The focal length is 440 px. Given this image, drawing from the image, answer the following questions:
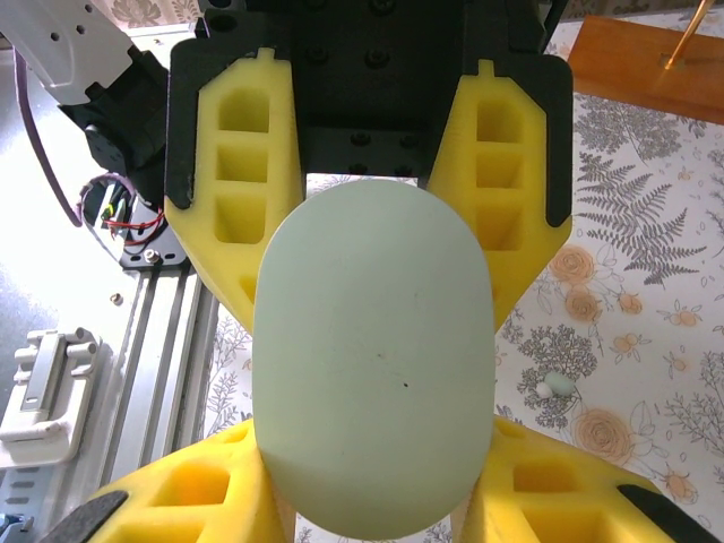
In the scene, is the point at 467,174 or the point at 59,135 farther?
the point at 59,135

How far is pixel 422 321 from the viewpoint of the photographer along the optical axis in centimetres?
7.0

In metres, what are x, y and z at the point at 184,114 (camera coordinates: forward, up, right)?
(0.092, 0.033, -0.038)

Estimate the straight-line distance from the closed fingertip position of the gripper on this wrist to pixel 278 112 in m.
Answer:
0.072

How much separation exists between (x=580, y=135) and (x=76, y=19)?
46.2cm

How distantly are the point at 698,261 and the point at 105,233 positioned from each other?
56.9cm

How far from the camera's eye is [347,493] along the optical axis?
6.9 cm

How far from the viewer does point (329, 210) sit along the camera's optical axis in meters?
0.074

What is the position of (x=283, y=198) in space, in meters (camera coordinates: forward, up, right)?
(0.093, 0.015, -0.017)

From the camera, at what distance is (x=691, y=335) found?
0.353 meters

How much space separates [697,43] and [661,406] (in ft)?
1.394

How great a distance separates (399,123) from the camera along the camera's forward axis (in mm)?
136

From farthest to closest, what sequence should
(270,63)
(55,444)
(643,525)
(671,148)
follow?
(671,148), (55,444), (270,63), (643,525)

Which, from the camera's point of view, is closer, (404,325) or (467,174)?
(404,325)

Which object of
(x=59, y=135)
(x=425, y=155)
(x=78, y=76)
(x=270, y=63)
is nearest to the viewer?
(x=270, y=63)

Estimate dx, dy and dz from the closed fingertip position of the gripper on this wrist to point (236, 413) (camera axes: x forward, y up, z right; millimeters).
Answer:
(263, -79, -105)

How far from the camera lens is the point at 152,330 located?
0.400 meters

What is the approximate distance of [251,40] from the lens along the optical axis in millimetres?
95

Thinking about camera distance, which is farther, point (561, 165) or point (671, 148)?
point (671, 148)

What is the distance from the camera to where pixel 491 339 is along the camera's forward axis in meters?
0.071

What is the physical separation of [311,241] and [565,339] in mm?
342

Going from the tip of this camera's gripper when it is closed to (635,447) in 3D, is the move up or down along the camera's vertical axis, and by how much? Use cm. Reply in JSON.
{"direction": "down", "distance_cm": 9.3}

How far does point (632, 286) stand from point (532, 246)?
0.346 metres

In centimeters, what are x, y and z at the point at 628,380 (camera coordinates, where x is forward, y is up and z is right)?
(34.1, -8.5, 20.5)

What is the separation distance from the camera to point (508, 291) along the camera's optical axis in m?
0.093

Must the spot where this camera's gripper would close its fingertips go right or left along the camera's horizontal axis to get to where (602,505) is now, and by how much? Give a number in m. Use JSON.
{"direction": "right", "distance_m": 0.030}

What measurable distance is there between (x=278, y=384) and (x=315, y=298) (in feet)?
0.049
